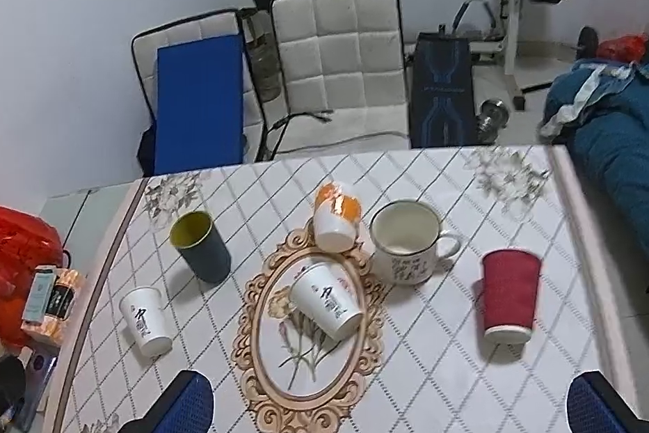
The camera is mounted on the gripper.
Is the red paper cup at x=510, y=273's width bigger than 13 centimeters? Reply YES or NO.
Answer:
NO
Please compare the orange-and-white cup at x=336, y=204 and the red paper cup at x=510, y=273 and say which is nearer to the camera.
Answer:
the red paper cup
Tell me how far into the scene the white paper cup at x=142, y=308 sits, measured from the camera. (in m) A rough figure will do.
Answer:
0.54 meters
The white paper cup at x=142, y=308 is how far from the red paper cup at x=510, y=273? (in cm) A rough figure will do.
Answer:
51 centimeters
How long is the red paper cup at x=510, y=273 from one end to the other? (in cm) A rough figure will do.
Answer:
12 centimeters
